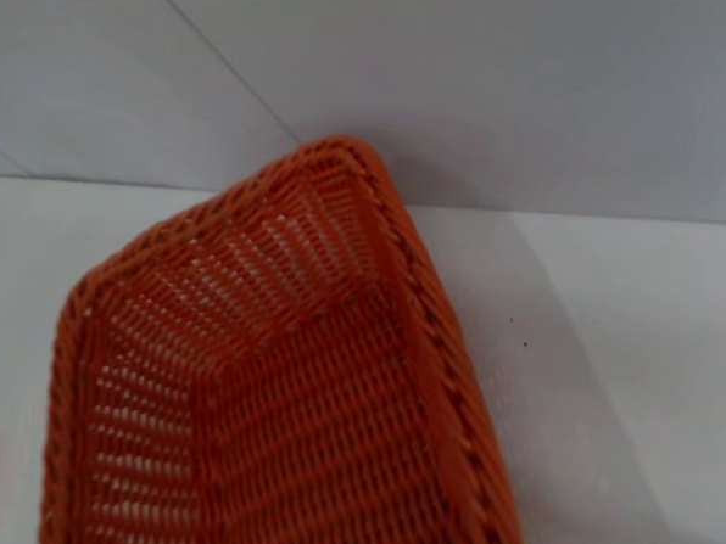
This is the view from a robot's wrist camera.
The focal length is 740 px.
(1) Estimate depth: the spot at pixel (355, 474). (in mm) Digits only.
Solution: 398
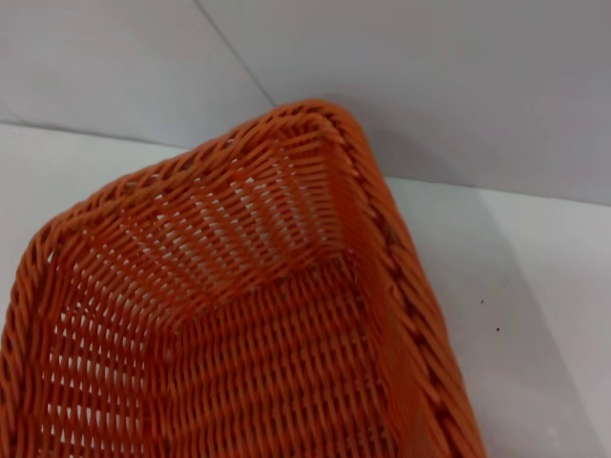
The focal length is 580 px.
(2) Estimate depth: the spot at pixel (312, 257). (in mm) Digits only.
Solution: 368
